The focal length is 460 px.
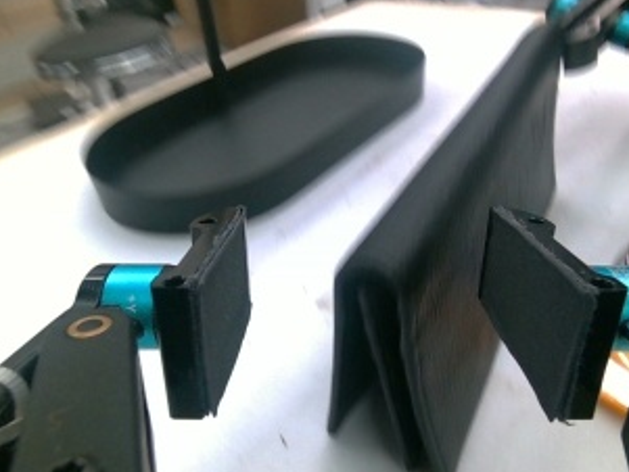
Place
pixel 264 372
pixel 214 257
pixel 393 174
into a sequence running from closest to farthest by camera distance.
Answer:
pixel 214 257
pixel 264 372
pixel 393 174

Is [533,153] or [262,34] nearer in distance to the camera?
[533,153]

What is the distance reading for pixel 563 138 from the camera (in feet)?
1.017

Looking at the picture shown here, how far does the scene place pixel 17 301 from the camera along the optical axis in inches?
9.32

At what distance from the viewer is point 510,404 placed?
166 mm

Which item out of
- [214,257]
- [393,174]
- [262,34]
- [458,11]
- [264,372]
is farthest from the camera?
[262,34]

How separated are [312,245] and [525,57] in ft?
0.448

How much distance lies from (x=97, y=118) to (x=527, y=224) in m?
0.428

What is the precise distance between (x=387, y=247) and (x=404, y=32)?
50.5cm

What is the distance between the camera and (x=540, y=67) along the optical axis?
0.194 m

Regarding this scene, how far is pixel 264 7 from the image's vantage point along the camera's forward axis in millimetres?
2439

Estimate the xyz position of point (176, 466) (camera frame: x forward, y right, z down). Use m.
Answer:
(0.161, -0.049, 0.082)

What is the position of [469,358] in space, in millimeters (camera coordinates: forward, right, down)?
(152, 52, 41)

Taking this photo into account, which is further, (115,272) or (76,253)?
(76,253)

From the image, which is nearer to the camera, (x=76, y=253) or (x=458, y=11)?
(x=76, y=253)

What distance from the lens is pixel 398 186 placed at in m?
0.283

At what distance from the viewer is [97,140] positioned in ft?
1.020

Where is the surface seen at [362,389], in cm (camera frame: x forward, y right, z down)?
(16.7, 1.8, 5.7)

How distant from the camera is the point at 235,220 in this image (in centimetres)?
10.4

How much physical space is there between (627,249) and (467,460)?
0.468 ft

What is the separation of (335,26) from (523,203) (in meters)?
0.464

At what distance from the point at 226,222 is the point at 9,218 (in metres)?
0.268

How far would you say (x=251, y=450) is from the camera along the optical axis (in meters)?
0.163
